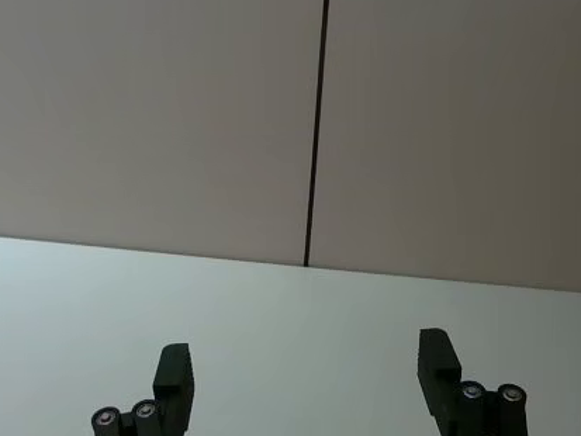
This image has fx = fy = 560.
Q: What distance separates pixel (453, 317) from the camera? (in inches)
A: 20 inches
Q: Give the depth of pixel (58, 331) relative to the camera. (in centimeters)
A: 47 centimeters
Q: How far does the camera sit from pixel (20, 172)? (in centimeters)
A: 56 centimeters
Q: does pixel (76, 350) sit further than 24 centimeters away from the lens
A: yep
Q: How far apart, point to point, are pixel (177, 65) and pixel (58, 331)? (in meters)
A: 0.25 meters
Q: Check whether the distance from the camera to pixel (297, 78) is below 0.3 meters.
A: nope
